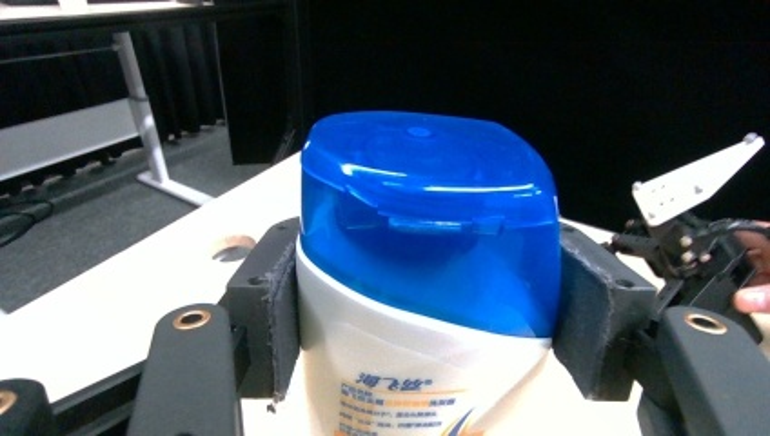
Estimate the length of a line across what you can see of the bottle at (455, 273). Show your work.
Physical span ≈ 5.2 cm
Edges: (298, 273), (558, 273)
Span in pixels = 558 − 298 = 260 px
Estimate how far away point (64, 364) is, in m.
0.280
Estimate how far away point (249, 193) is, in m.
0.490
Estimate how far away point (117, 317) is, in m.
0.318
